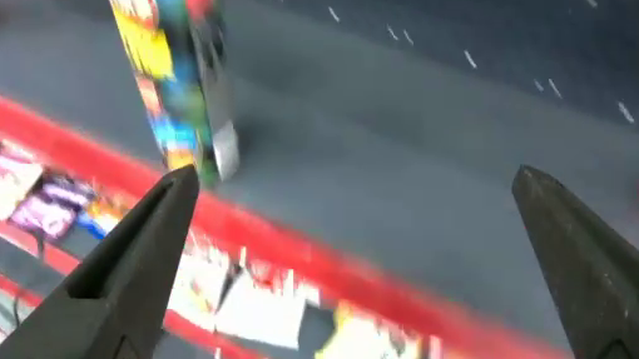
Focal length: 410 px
- distance from camera to the green can at pixel (167, 70)? Answer in a sentence.
- It's 23.6 centimetres away.
- the depth at pixel (28, 353)? Tell me briefly.
- About 6.6 centimetres from the camera.
- Can you see whether pixel (168, 88) or pixel (439, 218) is farther from the camera? Answer in a sentence.
- Pixel (439, 218) sits farther back.
- Given pixel (55, 255) and pixel (615, 188), return the one farther from the camera. Answer in a sentence.
- Pixel (55, 255) lies farther out.
- How far is pixel (357, 123) from me, looking through this camera? Answer in a sentence.
- The depth is 41.3 centimetres.
- How far is pixel (583, 14) from me, looking through this camera? Answer in a sentence.
- It's about 40.6 centimetres away.
